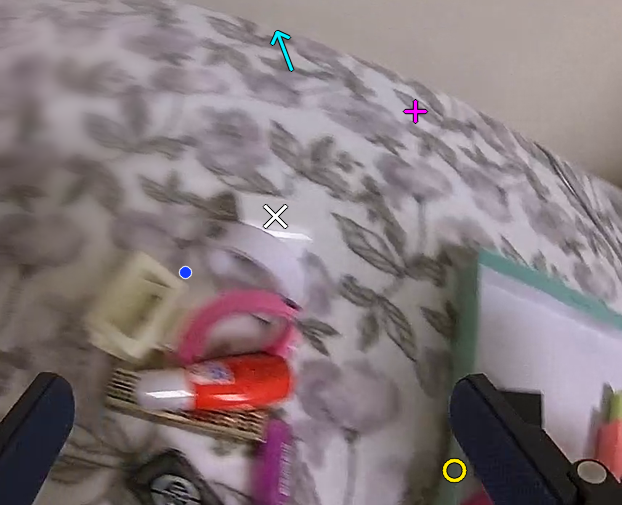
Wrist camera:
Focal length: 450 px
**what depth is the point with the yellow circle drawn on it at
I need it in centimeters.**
21.3 cm

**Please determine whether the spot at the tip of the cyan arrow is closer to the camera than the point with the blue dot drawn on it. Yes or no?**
No

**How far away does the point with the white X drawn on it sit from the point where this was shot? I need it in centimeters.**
26.4 cm

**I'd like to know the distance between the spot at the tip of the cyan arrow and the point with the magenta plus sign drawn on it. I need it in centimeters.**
17.1 cm

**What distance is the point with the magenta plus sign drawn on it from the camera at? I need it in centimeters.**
42.5 cm

